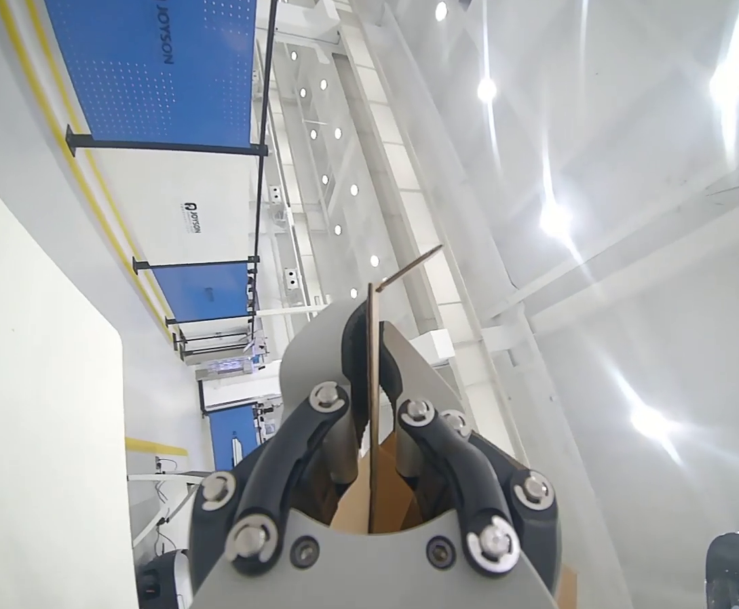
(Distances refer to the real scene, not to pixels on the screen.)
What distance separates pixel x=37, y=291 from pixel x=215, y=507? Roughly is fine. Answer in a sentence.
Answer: The distance separating pixel x=37, y=291 and pixel x=215, y=507 is roughly 484 mm.
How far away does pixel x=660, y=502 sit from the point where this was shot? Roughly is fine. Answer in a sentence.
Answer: The camera is separated from pixel x=660, y=502 by 2923 mm.
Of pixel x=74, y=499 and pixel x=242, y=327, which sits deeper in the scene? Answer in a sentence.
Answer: Comparing pixel x=242, y=327 and pixel x=74, y=499, the more distant object is pixel x=242, y=327.
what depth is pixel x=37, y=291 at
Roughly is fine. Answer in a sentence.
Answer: The z-distance from the camera to pixel x=37, y=291 is 377 mm.
